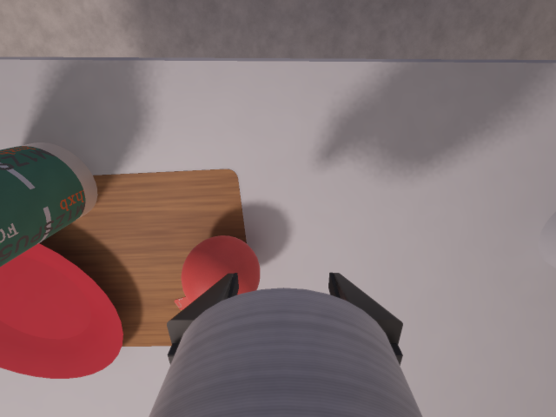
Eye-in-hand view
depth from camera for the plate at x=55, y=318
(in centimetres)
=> ~28.9cm
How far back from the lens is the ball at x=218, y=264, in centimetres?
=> ~18.7cm
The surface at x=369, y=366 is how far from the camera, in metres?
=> ~0.062m
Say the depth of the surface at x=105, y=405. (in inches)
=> ~14.8in
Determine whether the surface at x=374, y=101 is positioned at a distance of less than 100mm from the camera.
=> nope
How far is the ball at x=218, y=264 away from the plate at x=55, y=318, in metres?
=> ~0.253m
